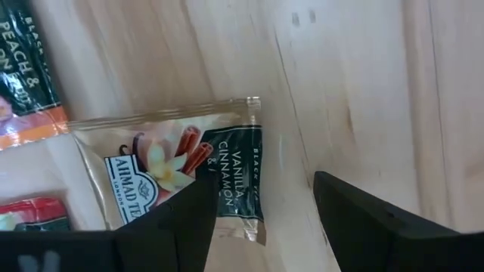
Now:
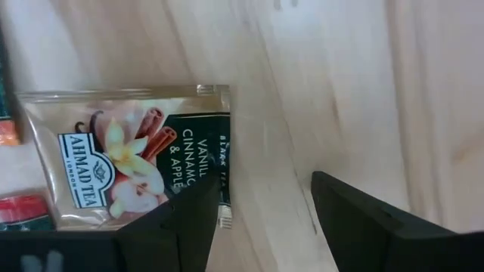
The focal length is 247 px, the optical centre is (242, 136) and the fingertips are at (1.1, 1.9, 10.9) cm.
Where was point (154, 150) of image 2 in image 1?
[193, 165]
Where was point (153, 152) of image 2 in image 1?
[192, 166]
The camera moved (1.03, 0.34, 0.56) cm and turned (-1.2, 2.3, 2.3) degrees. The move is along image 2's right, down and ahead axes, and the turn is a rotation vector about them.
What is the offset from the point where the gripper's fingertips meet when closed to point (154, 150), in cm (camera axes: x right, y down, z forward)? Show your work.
Match in image 1: (193, 165)
Lens distortion: small
With the camera's turn undone = (193, 165) rotated by (1.2, -2.3, -2.3) degrees = (184, 162)
Shift in x = 184 - 154 = 30 px
Pixels from centre = 184 - 242 = -58 px
Depth = (focal length * move right - pixels from centre * move ahead) / shift = (247 * 1.03 - (-58) * 0.56) / 30 = (254.41 - (-32.48)) / 30 = 286.89 / 30 = 9.6 cm
Right of the camera = (x - centre x) * depth / focal length = (154 - 242) * 9.6 / 247 = -3.4 cm
Down from the camera = (y - centre y) * depth / focal length = (150 - 136) * 9.6 / 247 = 0.5 cm
Offset = (right, down, depth) - fingertips = (-3.4, 0.5, 9.6) - (1.1, 1.9, 10.9) = (-4.5, -1.4, -1.3) cm
Between the fingers? maybe
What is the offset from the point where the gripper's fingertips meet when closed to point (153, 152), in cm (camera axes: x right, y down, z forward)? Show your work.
Match in image 1: (192, 166)
Lens distortion: small
With the camera's turn undone = (192, 166) rotated by (1.2, -2.3, -2.3) degrees = (183, 163)
Shift in x = 183 - 153 = 30 px
Pixels from centre = 183 - 242 = -59 px
Depth = (focal length * move right - pixels from centre * move ahead) / shift = (247 * 1.03 - (-59) * 0.56) / 30 = (254.41 - (-33.04)) / 30 = 287.45 / 30 = 9.6 cm
Right of the camera = (x - centre x) * depth / focal length = (153 - 242) * 9.6 / 247 = -3.5 cm
Down from the camera = (y - centre y) * depth / focal length = (152 - 136) * 9.6 / 247 = 0.6 cm
Offset = (right, down, depth) - fingertips = (-3.5, 0.6, 9.6) - (1.1, 1.9, 10.9) = (-4.6, -1.3, -1.3) cm
Between the fingers? maybe
